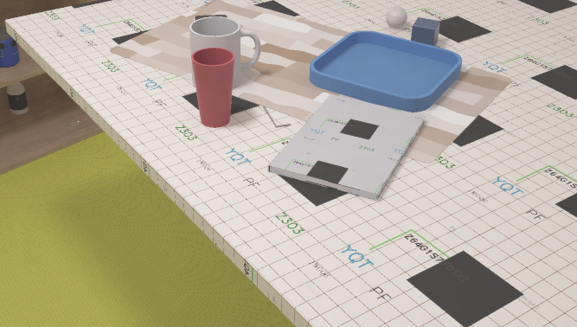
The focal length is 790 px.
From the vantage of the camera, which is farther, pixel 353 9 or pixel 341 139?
pixel 353 9

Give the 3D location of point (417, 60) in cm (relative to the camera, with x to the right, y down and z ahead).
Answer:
(23.7, -18.8, 143.9)

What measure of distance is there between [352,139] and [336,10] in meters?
0.54

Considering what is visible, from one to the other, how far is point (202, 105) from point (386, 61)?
0.39 meters

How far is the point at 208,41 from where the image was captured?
1275 millimetres

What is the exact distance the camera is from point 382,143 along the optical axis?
3.868 feet

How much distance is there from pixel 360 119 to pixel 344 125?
3.1 cm

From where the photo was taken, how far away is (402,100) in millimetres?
1272

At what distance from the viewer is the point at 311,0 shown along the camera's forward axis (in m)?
1.69

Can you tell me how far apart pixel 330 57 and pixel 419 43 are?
0.551ft

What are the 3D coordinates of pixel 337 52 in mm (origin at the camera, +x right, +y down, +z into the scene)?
(91, -205, 1446)

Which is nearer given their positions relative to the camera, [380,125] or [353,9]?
[380,125]

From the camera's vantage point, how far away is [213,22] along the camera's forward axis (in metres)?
1.34

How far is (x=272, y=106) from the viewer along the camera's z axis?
4.227ft

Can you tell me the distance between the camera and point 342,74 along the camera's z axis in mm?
1385

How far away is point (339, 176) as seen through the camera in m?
1.10

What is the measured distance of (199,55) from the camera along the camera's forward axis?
120.7 cm

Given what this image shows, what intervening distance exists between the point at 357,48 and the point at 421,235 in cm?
56.4

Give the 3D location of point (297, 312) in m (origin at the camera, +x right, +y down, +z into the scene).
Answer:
(0.010, 0.170, 0.896)

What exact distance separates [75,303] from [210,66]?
3.046 ft
